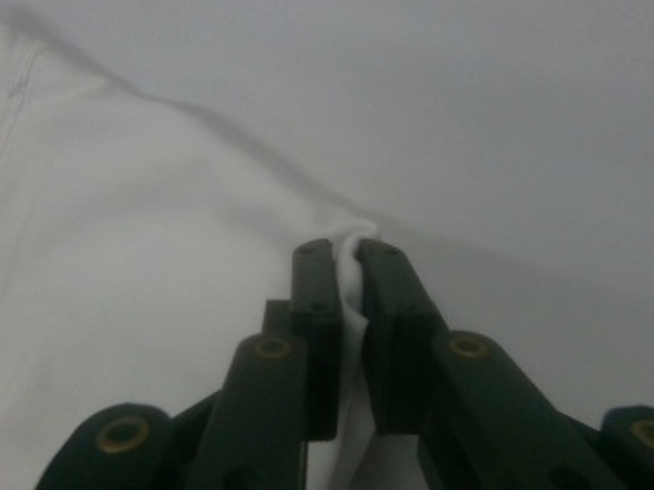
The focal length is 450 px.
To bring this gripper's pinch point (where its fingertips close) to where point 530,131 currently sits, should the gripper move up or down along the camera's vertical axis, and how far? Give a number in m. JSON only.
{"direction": "up", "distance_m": 0.037}

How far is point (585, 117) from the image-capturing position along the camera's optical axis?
0.118 m

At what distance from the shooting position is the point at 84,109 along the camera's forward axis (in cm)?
13.3

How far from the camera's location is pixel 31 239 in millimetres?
124

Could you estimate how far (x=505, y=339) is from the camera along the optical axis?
10.6 cm

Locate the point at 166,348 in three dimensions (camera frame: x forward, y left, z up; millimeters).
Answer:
(100, 37, -24)

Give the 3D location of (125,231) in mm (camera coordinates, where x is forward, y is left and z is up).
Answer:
(116, 54, 4)

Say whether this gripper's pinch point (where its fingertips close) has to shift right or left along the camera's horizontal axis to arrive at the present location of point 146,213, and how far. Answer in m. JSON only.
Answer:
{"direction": "left", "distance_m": 0.051}

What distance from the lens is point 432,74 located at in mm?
131

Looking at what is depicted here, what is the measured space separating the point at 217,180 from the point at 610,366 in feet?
0.326

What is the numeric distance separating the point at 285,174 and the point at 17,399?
8.7 cm

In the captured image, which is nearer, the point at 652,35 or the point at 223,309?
the point at 223,309

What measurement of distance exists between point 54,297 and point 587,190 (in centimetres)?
14.0

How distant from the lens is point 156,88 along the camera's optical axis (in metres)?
0.152

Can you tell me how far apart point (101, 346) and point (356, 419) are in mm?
64

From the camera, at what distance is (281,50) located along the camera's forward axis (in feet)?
0.477

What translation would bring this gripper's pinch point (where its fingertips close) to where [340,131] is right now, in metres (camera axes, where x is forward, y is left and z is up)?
(0.019, -0.001, 0.040)

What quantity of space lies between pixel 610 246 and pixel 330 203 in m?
0.067

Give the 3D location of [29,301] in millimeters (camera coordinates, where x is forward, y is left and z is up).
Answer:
(118, 82, -16)

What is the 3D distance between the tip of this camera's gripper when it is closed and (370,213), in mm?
20

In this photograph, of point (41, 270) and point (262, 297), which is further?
point (41, 270)

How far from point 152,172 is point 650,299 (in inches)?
4.91

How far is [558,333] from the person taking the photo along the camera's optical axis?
0.104 m

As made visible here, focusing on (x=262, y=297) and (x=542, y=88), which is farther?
(x=542, y=88)

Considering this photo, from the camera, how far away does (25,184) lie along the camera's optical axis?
5.16 inches
